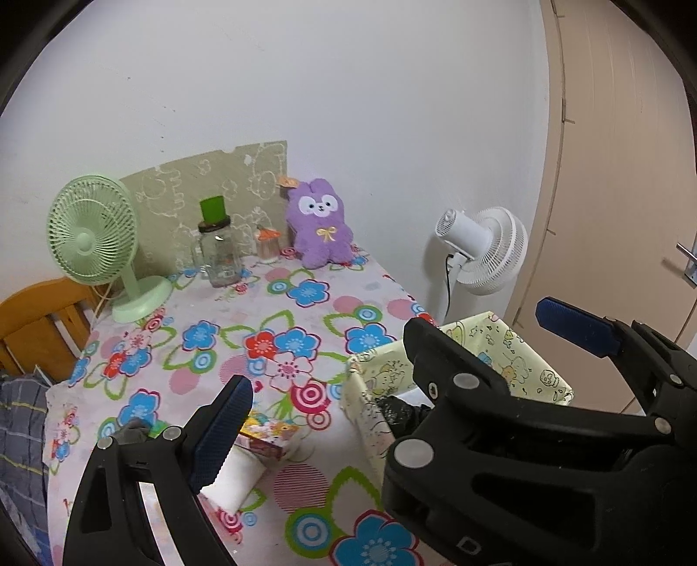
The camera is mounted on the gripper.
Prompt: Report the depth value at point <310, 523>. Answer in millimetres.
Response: 192

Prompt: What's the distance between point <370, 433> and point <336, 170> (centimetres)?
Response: 62.1

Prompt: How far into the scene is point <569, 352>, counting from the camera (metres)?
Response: 0.888

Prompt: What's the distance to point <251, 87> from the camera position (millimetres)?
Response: 427

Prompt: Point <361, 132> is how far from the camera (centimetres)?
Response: 58.9

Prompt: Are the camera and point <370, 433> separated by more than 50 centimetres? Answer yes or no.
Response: No

